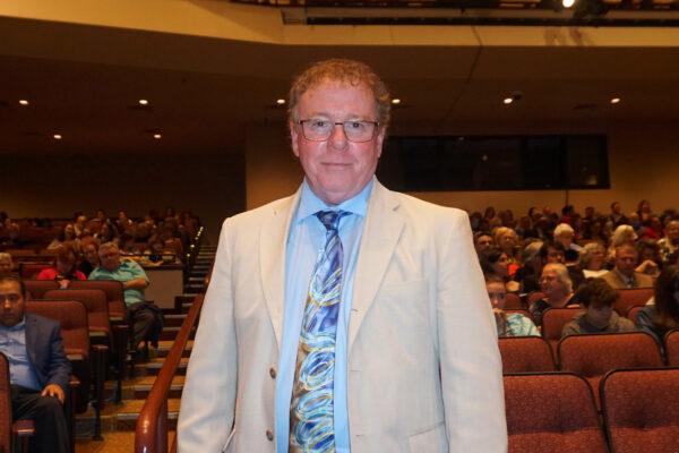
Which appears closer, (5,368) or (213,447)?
(213,447)

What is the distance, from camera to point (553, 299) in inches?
207

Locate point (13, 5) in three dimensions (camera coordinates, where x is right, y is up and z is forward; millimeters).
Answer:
(-3409, 2310, 8008)

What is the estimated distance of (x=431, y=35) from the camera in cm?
975

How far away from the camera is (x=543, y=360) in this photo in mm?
3674

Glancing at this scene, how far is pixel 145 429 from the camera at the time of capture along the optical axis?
2148 millimetres

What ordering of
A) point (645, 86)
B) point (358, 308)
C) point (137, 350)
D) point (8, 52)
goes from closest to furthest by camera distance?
1. point (358, 308)
2. point (137, 350)
3. point (8, 52)
4. point (645, 86)

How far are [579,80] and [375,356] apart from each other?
11.0m

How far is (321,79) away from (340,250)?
34cm

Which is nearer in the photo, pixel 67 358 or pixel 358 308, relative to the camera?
pixel 358 308

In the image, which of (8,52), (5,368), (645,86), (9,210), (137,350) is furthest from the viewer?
(9,210)

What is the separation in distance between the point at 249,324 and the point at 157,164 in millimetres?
19449

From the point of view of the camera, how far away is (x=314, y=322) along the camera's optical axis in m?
1.49

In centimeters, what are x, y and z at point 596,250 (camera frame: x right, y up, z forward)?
(231, -22, 688)

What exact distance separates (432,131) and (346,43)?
18.9 feet

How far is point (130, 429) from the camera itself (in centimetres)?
520

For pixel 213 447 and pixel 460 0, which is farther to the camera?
pixel 460 0

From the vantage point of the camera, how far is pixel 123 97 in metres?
12.0

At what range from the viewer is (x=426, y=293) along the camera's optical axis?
57.6 inches

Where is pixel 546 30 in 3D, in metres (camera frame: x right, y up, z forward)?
(2.67, 2.53, 9.90)

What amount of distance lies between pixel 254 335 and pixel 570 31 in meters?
9.43

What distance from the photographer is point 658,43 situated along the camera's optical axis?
1007 cm

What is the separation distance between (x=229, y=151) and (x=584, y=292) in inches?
613
